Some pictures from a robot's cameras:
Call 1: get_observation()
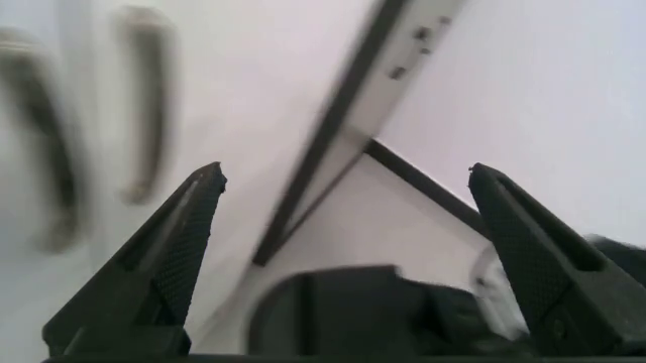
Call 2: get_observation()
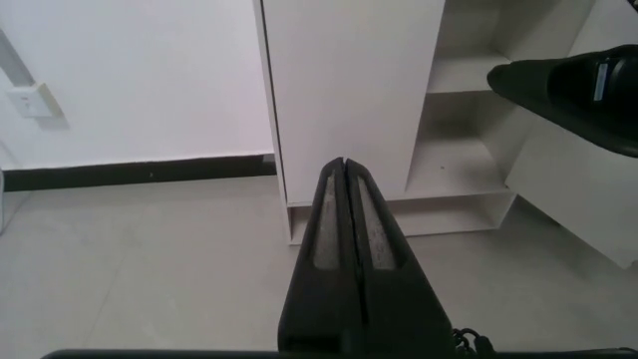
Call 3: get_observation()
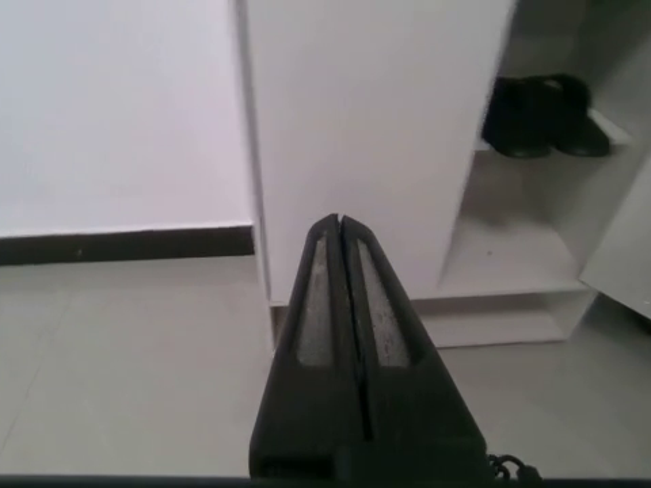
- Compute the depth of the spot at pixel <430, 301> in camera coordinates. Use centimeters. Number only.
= 67.4
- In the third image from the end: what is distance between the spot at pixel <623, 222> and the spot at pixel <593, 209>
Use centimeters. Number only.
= 8.3
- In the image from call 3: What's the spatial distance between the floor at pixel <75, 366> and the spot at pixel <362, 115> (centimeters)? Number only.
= 50.8
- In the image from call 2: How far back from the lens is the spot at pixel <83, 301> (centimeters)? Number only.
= 56.6
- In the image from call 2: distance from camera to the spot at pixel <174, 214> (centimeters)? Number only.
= 69.6
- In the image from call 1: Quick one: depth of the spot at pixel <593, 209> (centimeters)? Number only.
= 90.1
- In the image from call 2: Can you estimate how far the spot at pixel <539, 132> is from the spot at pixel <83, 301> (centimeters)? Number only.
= 80.2
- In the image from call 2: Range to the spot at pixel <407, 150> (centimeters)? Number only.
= 50.3
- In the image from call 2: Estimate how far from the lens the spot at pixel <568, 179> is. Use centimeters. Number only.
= 47.4
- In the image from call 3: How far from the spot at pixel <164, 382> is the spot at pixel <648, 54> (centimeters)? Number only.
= 66.6
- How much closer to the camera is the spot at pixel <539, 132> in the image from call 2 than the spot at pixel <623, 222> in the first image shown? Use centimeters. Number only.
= 40.2
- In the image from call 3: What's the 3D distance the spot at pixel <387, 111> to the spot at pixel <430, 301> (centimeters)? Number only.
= 35.8
